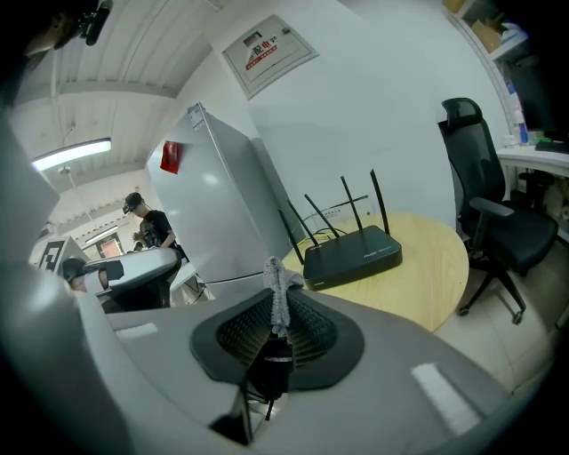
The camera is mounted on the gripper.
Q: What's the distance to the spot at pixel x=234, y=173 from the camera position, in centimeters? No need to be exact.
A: 50 centimeters
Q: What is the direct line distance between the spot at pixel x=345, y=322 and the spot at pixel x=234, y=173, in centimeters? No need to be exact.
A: 56 centimeters
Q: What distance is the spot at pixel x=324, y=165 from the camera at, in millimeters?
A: 579 millimeters
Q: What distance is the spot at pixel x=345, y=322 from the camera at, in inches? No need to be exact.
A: 2 inches
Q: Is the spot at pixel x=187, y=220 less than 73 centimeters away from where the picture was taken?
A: yes
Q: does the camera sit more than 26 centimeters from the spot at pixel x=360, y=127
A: yes
